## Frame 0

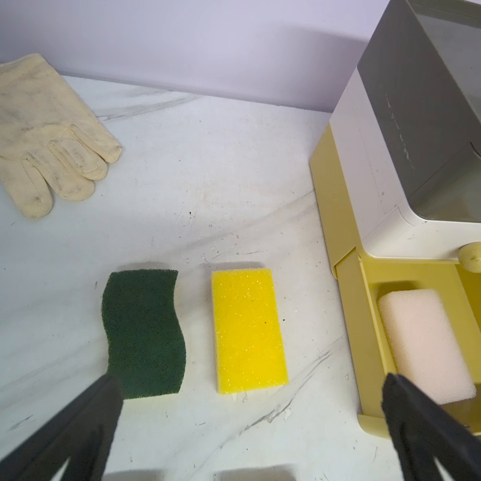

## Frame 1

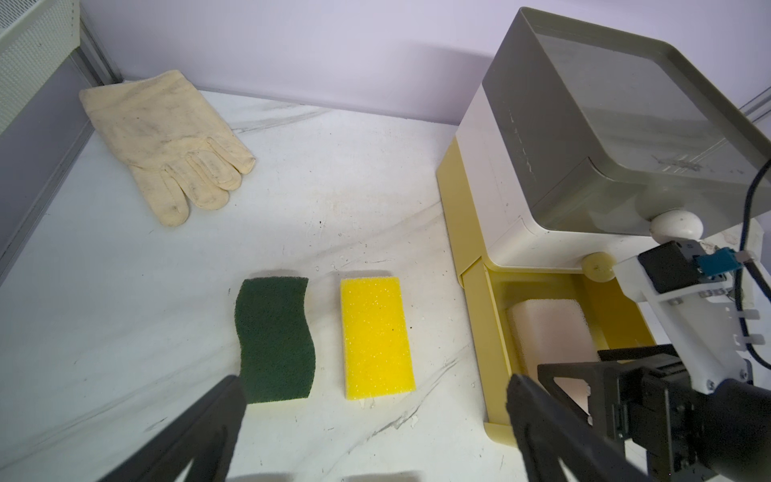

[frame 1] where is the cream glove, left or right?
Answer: left
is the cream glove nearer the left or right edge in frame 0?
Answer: left
